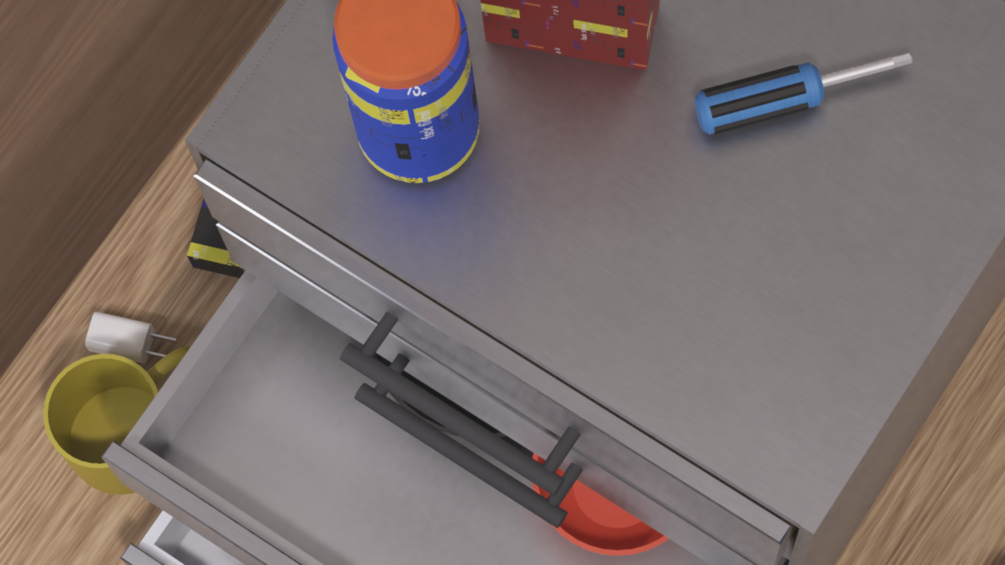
Operator: For this image, determine the depth of the jar at pixel <408, 84>. (in m) Tell me briefly.
Robot: Around 1.29 m.
Operator: Distance from the jar at pixel <408, 84> to the charger at pixel <122, 337> in m? Tell me briefly.
Robot: My estimate is 0.59 m.
Operator: From where the camera sits, does the screwdriver at pixel <775, 93> lie nearer than the mug at pixel <100, 410>? True or false?
Robot: true
Operator: please estimate depth for the point at <560, 20>
(in m) Tell me briefly.
Robot: Depth: 1.40 m.
Operator: depth of the point at <389, 228>
(in m) Tell me briefly.
Robot: The camera is 1.42 m from the point at <389, 228>.
Operator: What is the distance between the screwdriver at pixel <775, 93> and the mug at pixel <100, 410>, measured point to point in m? Tell me briefly.
Robot: Looks like 0.62 m.
